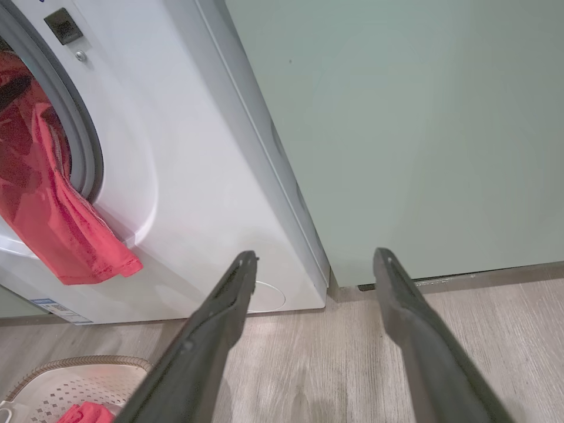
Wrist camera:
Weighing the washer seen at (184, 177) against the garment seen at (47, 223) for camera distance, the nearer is the washer.
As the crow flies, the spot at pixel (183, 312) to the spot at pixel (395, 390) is 39.4cm.
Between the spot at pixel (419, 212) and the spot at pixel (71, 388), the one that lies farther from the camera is the spot at pixel (71, 388).
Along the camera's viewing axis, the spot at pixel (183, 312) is 56.4cm out.
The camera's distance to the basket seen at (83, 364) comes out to 42.9cm.
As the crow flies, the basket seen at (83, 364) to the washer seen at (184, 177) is 33.9cm.
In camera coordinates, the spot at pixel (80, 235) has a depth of 39.5cm.
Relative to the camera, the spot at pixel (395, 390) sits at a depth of 38.2cm.
